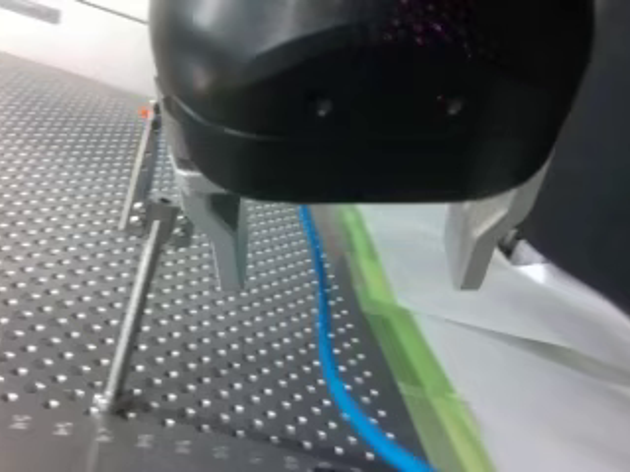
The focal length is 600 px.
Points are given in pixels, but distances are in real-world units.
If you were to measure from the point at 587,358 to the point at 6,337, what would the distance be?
1.746 ft

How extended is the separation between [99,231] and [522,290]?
0.519 meters

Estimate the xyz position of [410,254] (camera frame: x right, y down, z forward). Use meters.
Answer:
(0.109, 0.022, 0.688)

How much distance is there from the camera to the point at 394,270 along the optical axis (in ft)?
2.055

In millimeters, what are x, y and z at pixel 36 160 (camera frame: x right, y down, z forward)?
(-257, -70, 551)

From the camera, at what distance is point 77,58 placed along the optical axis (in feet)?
3.328

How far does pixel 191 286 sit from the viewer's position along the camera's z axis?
0.457 m

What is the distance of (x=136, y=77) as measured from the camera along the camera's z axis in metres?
1.063

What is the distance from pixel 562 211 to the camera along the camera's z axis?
86.1 cm

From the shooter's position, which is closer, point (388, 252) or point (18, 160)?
point (18, 160)

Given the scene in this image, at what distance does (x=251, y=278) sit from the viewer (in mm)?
496

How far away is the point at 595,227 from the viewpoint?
81.6 cm

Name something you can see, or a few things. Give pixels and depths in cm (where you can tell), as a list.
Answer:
- blue cable (325,325)
- post (132,303): 29.1 cm

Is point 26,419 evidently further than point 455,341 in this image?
No

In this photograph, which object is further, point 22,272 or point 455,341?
point 455,341

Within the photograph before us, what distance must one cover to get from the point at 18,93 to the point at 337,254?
418mm

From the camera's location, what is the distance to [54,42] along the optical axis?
99.1 cm

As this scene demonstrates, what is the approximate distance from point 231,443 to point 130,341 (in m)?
0.080
